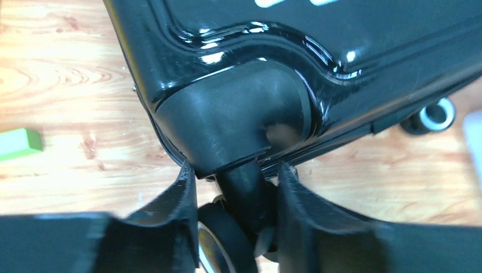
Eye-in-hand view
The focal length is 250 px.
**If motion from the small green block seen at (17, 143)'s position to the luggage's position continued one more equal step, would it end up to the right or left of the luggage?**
Right

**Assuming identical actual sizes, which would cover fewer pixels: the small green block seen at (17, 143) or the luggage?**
The small green block

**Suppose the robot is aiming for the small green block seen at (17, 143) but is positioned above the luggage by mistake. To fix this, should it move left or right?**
Left

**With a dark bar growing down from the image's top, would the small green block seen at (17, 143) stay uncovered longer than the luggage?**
Yes

